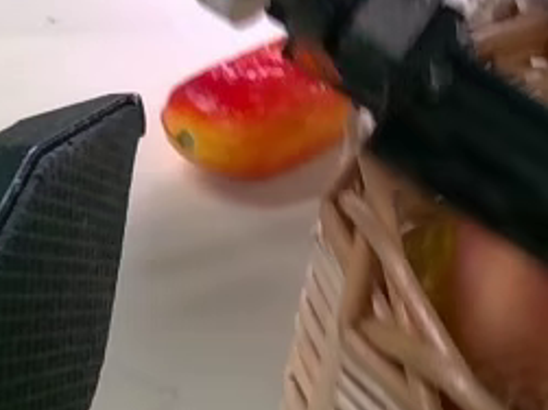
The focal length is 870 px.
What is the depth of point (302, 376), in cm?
18.9
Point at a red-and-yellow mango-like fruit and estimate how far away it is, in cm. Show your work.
Pixel: (249, 118)
Opposite edges: (229, 61), (283, 171)
Size in the image = sqrt((283 - 229)^2 + (171 - 61)^2) = 123 px
Physical size: about 4.4 cm
Distance from the camera = focal length * physical size / size in the image = 870 * 4.4 / 123 = 31.1 cm
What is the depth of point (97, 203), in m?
0.09
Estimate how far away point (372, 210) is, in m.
0.15
